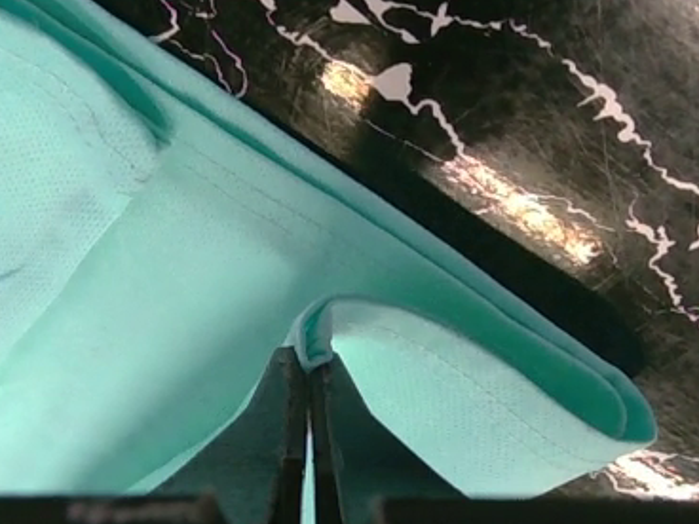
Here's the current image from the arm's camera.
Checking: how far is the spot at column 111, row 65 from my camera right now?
~0.147 metres
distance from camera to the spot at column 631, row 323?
~0.167 metres
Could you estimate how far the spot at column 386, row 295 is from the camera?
~0.177 metres
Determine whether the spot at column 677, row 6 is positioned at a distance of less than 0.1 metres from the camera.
No
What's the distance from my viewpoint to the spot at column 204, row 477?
~0.083 metres
